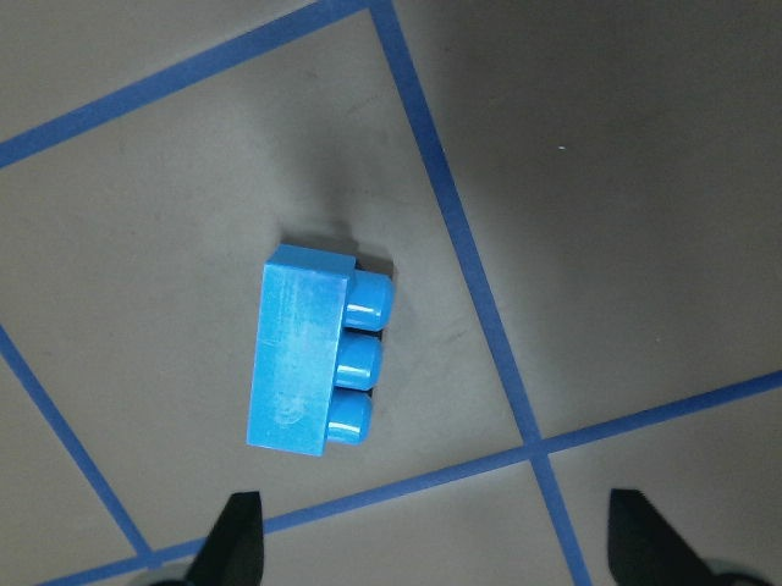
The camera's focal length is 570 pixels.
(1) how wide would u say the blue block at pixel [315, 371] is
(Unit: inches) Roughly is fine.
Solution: 2 in
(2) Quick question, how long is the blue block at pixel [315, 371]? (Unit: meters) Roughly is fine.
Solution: 0.09 m
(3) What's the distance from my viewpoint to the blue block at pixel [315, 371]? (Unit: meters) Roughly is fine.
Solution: 0.23 m
